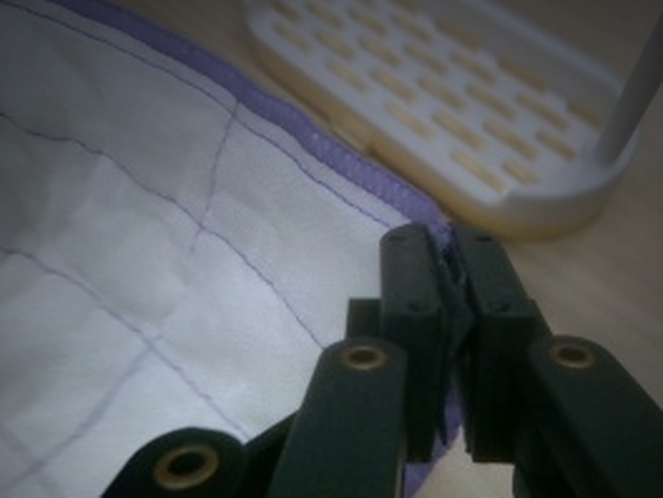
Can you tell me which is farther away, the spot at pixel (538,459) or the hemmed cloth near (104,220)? the hemmed cloth near (104,220)
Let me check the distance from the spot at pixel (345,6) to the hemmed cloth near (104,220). 125 mm
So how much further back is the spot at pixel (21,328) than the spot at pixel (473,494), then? 35 mm
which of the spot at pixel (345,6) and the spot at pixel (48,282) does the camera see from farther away the spot at pixel (345,6)
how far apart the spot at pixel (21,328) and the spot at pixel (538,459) 166 mm
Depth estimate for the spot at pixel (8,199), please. 192 mm
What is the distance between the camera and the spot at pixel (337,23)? 216 mm
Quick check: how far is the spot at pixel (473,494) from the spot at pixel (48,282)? 147 mm
